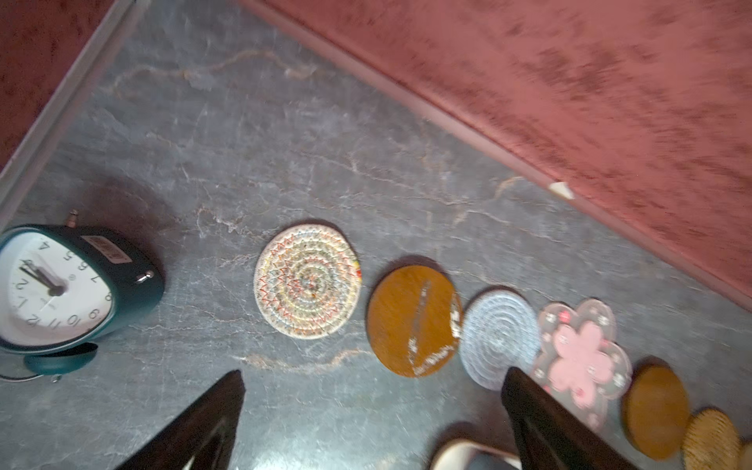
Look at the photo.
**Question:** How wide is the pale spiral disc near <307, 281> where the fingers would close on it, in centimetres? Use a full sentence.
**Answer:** The real-world width of the pale spiral disc near <307, 281> is close to 10.7 cm.

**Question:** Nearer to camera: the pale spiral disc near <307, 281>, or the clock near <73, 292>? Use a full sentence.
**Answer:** Between the pale spiral disc near <307, 281> and the clock near <73, 292>, the one closer to the camera is the clock.

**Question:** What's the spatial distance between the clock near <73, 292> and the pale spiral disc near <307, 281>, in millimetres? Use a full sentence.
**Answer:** Measured in 3D, the distance from the clock near <73, 292> to the pale spiral disc near <307, 281> is 165 mm.

